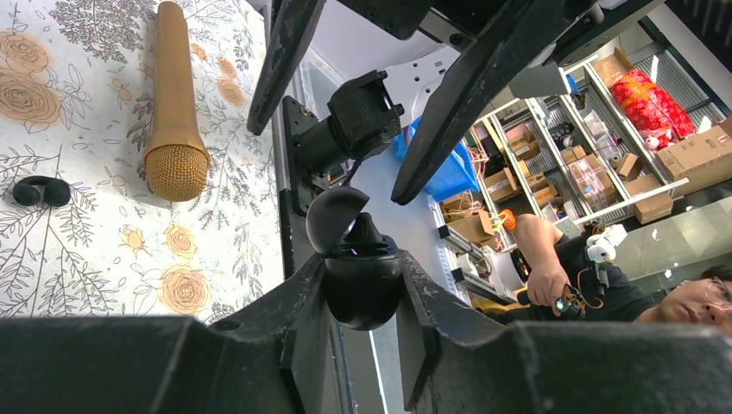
Camera-to-case lid @ <337, 220> range in centimeters? Number only. 11.0
Camera-to-charging case @ <362, 280> range in centimeters? Number only. 10.6
Camera-to-spot at pixel <485, 118> range in centimeters? Number only. 430.4
Camera-to-spot at pixel <23, 177> range in centimeters? Number only. 23.0
Camera-to-spot at pixel <211, 193> range in centimeters? Number only. 35.3
